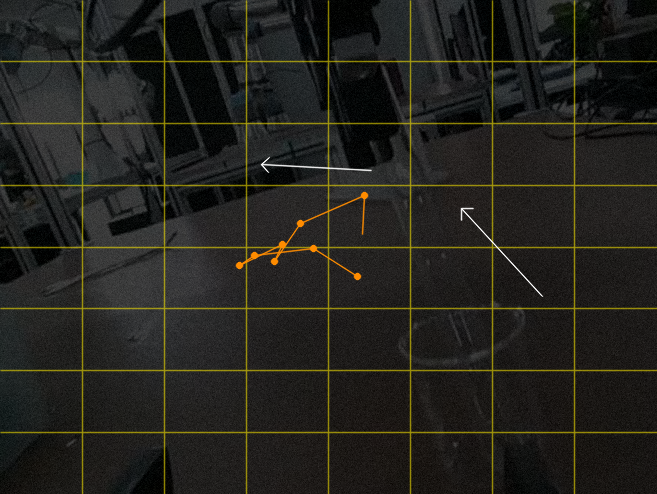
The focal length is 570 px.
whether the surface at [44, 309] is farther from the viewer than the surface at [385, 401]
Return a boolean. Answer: true
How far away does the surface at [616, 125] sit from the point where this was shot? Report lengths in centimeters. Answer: 83 centimetres
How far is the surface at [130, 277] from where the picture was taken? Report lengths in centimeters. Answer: 86 centimetres
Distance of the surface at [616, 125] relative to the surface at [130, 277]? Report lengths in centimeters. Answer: 76 centimetres
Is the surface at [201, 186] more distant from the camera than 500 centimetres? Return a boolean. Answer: false
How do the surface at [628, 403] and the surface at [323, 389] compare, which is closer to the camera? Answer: the surface at [628, 403]
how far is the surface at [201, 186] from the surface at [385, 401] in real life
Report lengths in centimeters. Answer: 190 centimetres
